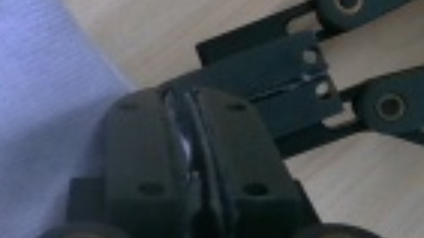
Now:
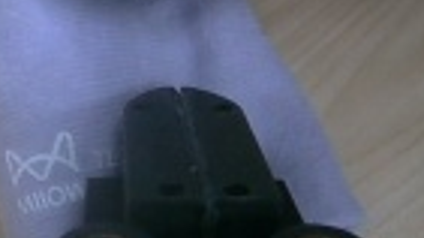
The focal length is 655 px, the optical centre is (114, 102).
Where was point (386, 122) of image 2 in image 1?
hidden
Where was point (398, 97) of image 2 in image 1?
hidden
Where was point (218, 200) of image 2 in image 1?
on the gripper
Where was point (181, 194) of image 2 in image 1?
on the gripper
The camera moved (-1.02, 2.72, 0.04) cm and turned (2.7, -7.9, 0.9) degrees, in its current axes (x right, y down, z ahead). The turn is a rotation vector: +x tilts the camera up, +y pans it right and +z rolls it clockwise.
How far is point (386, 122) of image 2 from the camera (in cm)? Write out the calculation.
Same point in image 1: hidden, so can't triangulate
Depth: about 15.1 cm
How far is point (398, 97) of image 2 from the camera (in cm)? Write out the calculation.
Same point in image 1: hidden, so can't triangulate
Depth: about 15.3 cm
